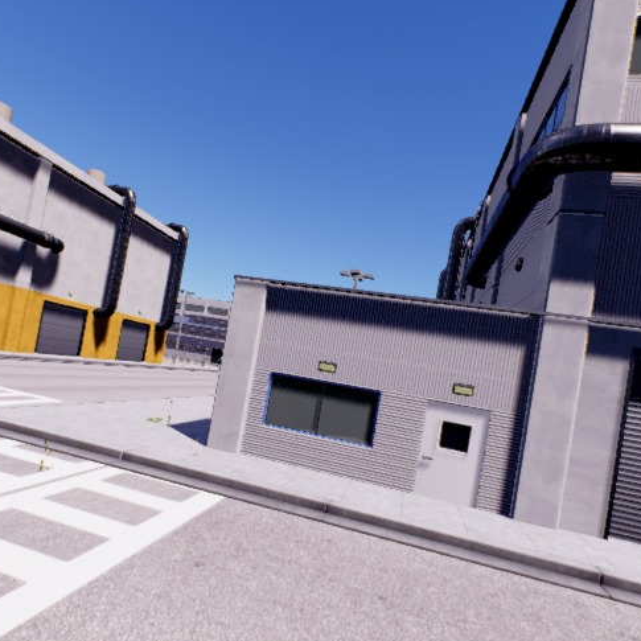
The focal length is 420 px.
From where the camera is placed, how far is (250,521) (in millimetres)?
7459

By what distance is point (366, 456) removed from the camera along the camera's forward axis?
10.9 metres

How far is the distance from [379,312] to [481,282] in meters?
12.7

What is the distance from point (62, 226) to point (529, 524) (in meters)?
38.8

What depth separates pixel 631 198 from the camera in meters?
10.6

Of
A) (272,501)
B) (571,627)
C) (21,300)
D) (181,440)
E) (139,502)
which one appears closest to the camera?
(571,627)

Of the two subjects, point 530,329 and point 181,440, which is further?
point 181,440

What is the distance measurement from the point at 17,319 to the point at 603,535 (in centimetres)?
3698

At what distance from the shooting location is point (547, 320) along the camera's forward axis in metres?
10.4

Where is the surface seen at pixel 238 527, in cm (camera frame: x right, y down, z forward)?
(-145, 365, 706)

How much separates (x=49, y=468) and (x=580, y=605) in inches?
393

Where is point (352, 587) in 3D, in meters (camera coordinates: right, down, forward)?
(0.44, 3.82, 5.75)

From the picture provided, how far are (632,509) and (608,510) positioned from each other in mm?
699

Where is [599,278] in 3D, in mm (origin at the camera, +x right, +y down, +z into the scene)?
(6565, -937, 10501)

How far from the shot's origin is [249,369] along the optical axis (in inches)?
459

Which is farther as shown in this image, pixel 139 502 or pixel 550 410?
pixel 550 410

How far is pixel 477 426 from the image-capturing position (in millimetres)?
10545

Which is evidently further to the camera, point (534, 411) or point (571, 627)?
point (534, 411)

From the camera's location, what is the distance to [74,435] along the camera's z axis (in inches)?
399

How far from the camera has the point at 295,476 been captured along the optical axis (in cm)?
1015

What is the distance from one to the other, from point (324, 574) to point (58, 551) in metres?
3.69

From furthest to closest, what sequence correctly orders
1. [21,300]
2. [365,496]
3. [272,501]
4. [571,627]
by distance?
[21,300], [365,496], [272,501], [571,627]

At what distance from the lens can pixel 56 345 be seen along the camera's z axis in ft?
118
